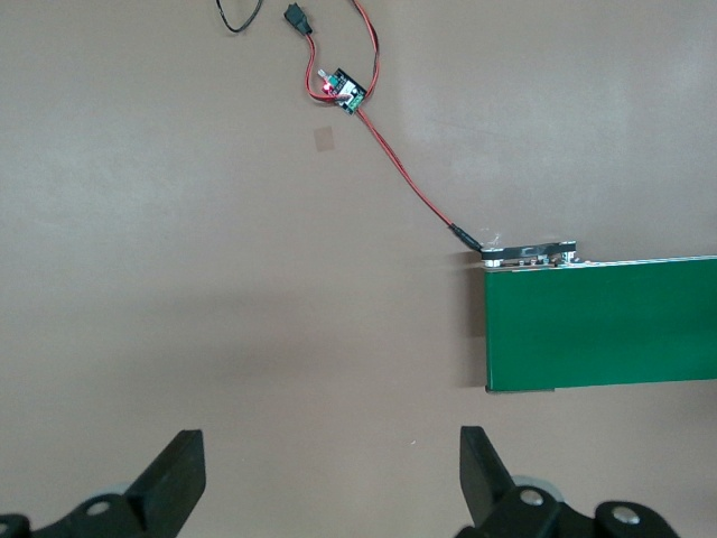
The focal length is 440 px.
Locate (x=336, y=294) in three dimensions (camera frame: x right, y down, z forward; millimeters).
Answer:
(-35, 28, 594)

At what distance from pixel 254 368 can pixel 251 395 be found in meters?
0.041

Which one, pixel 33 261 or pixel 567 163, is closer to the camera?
pixel 567 163

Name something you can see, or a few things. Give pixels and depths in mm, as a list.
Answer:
- small controller board (345, 93): 545 mm

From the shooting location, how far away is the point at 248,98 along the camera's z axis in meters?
0.559

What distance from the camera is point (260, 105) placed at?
560 mm

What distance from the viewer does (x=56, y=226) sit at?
593 mm

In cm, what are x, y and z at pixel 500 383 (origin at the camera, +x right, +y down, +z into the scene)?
(17.0, 13.5, 53.2)

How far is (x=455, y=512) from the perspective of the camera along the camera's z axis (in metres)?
0.636

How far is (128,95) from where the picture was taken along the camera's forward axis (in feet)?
1.850

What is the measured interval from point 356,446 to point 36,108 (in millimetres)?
634

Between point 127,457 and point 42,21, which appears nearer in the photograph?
point 42,21

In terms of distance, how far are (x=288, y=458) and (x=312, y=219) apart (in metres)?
0.350

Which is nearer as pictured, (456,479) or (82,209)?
(82,209)

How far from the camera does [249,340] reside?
0.608m

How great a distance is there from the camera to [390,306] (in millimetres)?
593

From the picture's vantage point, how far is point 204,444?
0.634 metres

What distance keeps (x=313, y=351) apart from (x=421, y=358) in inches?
5.96
